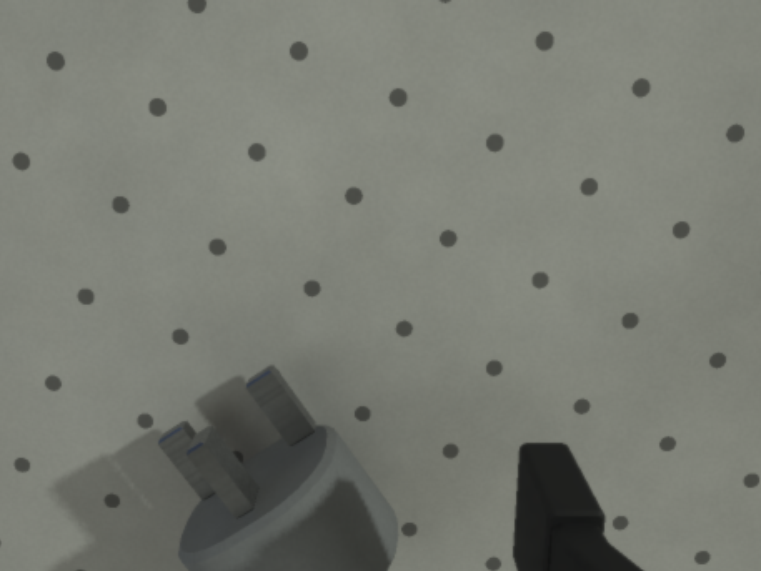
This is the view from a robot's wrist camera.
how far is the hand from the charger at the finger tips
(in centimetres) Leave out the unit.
1.8
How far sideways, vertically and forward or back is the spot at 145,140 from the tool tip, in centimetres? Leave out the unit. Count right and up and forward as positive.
(-2.4, +5.1, +4.9)
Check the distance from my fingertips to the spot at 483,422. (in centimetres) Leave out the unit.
6.6
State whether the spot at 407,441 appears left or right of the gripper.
right
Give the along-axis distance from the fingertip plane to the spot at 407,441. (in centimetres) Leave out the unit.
4.8
